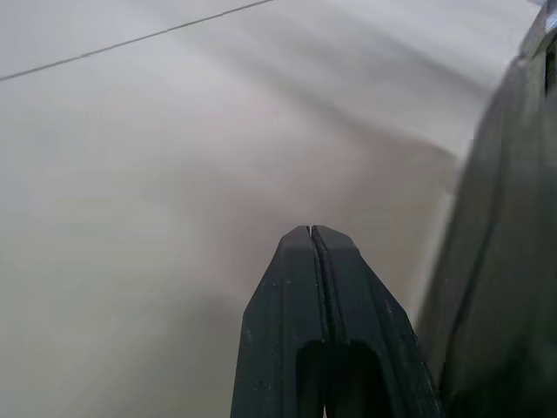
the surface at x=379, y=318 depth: 6 cm
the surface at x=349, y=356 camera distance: 6 cm
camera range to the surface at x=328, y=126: 20 cm
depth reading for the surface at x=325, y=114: 21 cm
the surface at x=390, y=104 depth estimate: 23 cm
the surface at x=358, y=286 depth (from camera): 7 cm
